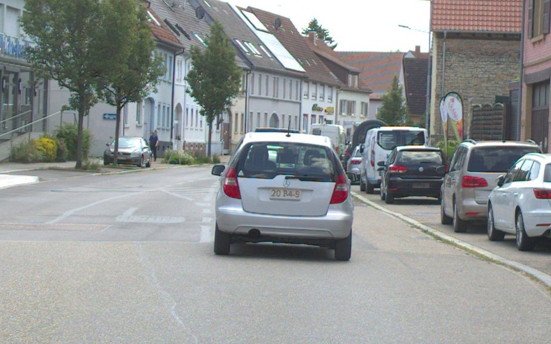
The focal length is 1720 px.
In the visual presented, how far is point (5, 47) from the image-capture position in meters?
75.4

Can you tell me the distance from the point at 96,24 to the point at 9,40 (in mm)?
7283

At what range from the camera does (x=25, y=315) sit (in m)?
14.3

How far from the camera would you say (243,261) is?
21063 mm

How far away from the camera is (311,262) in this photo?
21461 millimetres

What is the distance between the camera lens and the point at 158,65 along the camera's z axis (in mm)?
77278

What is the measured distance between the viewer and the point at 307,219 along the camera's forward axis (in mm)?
21045

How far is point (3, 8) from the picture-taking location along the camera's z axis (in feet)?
246

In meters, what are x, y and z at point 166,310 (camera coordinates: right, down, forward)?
(-0.96, 1.21, 15.22)

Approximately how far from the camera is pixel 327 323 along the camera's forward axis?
1436 centimetres

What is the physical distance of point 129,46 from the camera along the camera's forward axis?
6937 cm

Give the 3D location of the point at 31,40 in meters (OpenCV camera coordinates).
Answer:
(-11.27, -6.02, 79.64)

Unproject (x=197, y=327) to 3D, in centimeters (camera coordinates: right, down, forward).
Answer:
(-63, 124, 1385)
